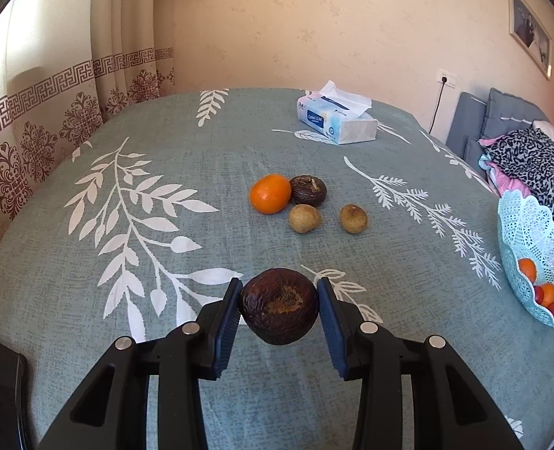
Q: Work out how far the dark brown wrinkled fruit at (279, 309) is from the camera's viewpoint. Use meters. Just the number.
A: 0.101
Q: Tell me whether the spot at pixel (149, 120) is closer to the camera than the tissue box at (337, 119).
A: No.
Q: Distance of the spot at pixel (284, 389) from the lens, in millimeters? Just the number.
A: 116
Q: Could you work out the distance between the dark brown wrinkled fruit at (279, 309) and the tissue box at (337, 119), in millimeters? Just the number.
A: 307
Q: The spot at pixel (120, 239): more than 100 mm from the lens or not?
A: Yes.
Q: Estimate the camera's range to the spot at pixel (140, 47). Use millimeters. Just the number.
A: 477
